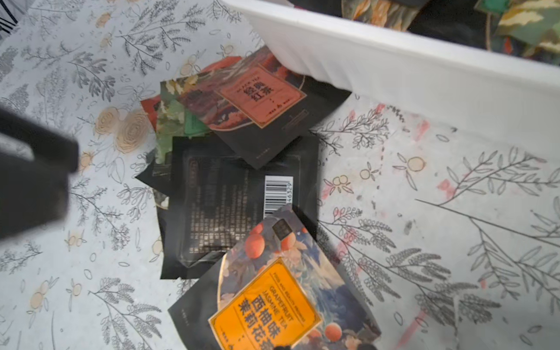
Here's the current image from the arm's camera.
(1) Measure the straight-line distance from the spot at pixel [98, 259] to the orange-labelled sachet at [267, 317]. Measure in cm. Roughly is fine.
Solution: 15 cm.
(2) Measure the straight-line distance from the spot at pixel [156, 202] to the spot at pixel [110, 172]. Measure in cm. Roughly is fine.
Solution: 7 cm.
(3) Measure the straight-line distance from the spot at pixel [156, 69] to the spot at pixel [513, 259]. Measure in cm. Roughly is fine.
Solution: 30 cm.
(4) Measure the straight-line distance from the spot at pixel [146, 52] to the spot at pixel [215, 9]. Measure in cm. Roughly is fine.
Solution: 8 cm.
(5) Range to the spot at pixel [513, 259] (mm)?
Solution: 112 mm.
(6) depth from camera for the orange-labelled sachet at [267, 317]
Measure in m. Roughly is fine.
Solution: 0.15 m.
